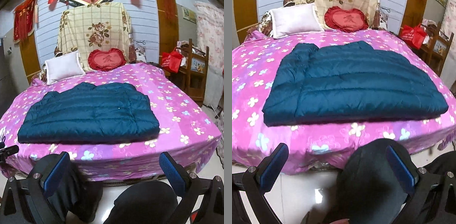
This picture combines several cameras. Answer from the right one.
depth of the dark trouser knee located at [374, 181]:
5.9 inches
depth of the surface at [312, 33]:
29.0 inches
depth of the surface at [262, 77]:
13.7 inches
